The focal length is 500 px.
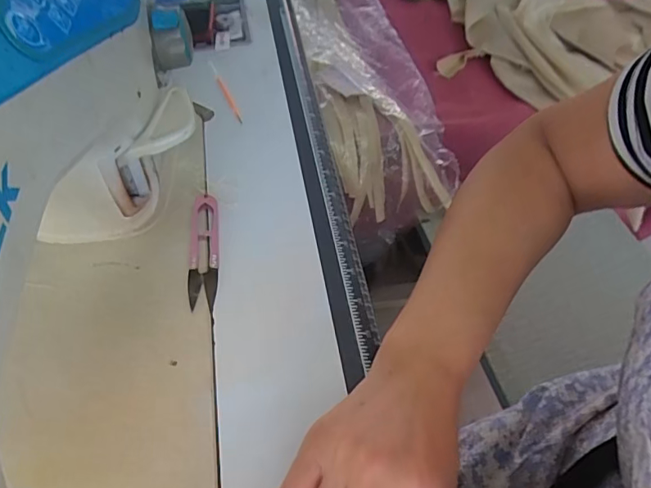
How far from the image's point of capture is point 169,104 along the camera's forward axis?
13.16 inches

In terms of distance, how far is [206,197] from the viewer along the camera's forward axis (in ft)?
1.291

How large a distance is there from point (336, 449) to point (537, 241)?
19.1 centimetres

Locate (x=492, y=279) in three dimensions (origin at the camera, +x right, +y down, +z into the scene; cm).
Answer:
(10.1, 2.2, 30.9)

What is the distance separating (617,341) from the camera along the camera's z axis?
608mm

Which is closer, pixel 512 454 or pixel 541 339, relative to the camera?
pixel 512 454

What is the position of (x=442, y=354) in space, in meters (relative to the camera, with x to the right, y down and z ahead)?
(0.065, 0.061, 0.281)

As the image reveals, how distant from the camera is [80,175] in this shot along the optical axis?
31.0 cm

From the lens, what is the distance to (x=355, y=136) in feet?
2.276

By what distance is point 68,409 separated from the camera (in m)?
0.303

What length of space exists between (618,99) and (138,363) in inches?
13.09

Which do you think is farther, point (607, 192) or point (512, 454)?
point (512, 454)

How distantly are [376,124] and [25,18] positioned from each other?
0.554 meters

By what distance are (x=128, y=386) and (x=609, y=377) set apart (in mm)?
405

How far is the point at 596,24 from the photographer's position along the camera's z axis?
77.7 cm

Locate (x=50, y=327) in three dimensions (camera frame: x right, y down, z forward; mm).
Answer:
(-194, 58, 338)

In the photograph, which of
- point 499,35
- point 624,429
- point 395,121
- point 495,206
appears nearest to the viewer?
point 624,429

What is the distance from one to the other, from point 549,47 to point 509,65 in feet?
0.229

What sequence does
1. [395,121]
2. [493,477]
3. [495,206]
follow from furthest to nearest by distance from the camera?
[395,121] > [493,477] > [495,206]

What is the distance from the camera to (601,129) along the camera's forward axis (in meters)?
0.299

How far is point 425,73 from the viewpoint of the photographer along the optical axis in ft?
2.755

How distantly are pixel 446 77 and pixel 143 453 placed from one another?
2.287 feet

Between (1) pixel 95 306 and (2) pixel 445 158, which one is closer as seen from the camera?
(1) pixel 95 306
